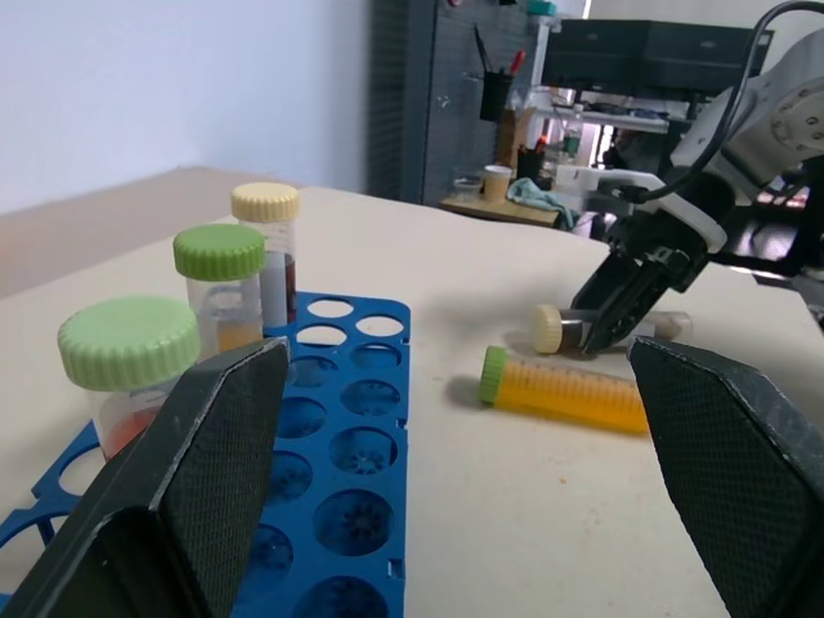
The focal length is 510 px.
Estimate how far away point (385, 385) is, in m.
0.251
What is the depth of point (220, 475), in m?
0.070
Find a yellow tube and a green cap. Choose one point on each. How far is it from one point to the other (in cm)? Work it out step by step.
Yellow tube: pixel (519, 385), depth ≈ 29.9 cm
Green cap: pixel (133, 341), depth ≈ 13.9 cm
Difference across the image ≈ 14.4 cm
Depth difference = 29.9 - 13.9 = 16.0 cm
Total distance = √(difference across the image² + depth difference²) = √(14.4² + 16.0²) = 21.5 cm
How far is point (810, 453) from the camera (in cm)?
6.1
